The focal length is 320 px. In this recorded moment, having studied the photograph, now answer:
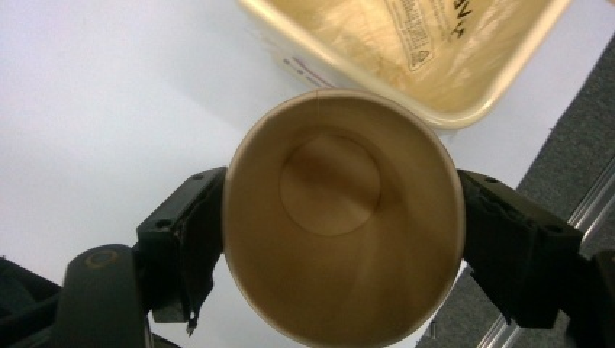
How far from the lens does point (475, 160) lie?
1.013ft

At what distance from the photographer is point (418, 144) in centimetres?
8.4

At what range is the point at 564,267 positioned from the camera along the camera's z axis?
2.51 inches

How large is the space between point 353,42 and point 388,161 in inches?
7.58

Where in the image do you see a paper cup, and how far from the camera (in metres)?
[341, 218], 0.165 metres

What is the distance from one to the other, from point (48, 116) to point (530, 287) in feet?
1.23

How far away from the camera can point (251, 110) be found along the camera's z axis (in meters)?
0.30

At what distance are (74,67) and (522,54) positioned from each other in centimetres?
35.1

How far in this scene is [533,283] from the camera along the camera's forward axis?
0.216 ft

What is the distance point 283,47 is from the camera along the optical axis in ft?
0.65

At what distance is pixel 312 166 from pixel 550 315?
113mm

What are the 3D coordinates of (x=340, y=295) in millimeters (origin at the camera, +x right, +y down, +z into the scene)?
(10, 38, 99)

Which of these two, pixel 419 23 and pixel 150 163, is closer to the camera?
pixel 419 23

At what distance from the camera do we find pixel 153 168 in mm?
301

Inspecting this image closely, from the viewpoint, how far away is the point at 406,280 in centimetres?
9.1

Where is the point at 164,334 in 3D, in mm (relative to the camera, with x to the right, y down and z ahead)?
(-145, 163, 318)

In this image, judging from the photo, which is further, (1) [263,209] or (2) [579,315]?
(1) [263,209]

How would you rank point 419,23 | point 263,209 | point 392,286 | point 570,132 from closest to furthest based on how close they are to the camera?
1. point 392,286
2. point 263,209
3. point 419,23
4. point 570,132
